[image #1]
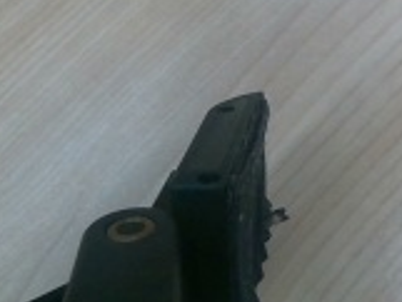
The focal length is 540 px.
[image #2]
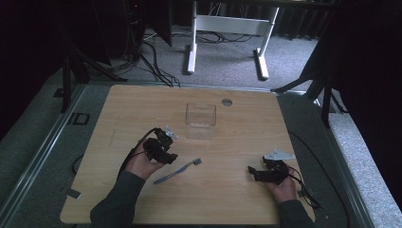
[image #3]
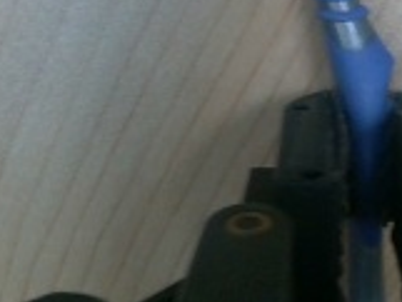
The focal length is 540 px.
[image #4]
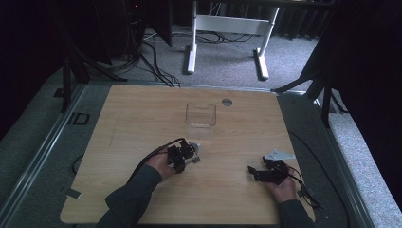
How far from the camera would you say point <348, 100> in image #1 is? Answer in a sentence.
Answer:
The range from the camera to point <348, 100> in image #1 is 174 mm.
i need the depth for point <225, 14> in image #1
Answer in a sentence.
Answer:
Point <225, 14> in image #1 lies at roughly 188 mm from the camera.
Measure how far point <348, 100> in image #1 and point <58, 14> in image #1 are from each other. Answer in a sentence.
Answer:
Going straight from point <348, 100> in image #1 to point <58, 14> in image #1 covers 107 mm.
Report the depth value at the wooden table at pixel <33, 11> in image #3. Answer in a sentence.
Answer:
The z-distance from the camera to the wooden table at pixel <33, 11> in image #3 is 108 mm.
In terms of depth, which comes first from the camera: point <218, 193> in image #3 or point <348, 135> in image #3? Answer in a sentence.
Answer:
Looking at point <218, 193> in image #3 and point <348, 135> in image #3, the camera sits closer to point <348, 135> in image #3.
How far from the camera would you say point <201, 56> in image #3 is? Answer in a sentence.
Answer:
The distance from the camera to point <201, 56> in image #3 is 104 mm.
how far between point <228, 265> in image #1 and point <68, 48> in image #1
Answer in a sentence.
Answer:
The actual distance between point <228, 265> in image #1 and point <68, 48> in image #1 is close to 138 mm.
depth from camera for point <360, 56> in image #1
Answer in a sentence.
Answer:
Point <360, 56> in image #1 lies at roughly 175 mm from the camera.
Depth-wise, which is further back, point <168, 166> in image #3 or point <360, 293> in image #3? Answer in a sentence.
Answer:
Of point <168, 166> in image #3 and point <360, 293> in image #3, the more distant from the viewpoint is point <168, 166> in image #3.
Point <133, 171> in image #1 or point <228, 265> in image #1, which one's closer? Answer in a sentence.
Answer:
Between point <228, 265> in image #1 and point <133, 171> in image #1, the one more in the foreground is point <228, 265> in image #1.
